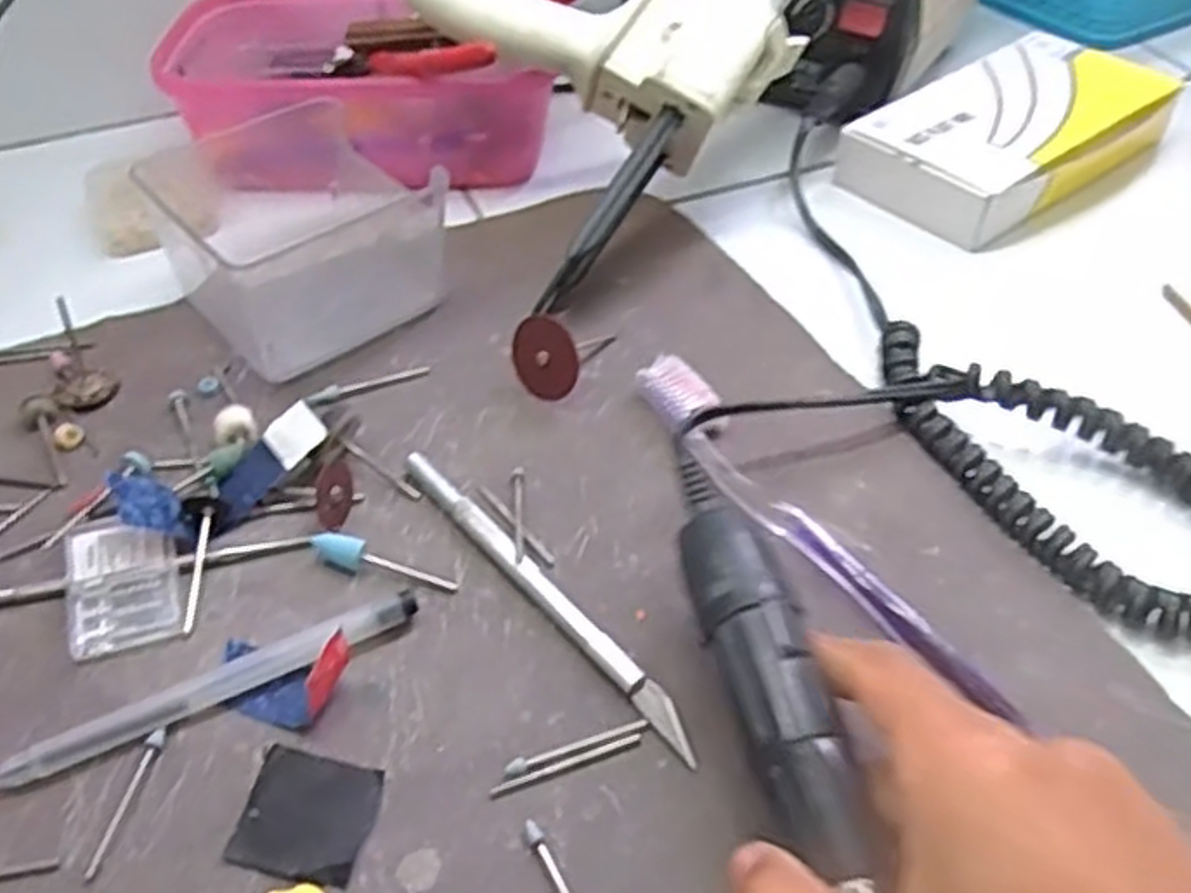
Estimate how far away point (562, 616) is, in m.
0.315
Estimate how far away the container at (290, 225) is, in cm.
42.9
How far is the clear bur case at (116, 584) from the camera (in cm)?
32.4
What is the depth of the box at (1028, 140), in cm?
47.7
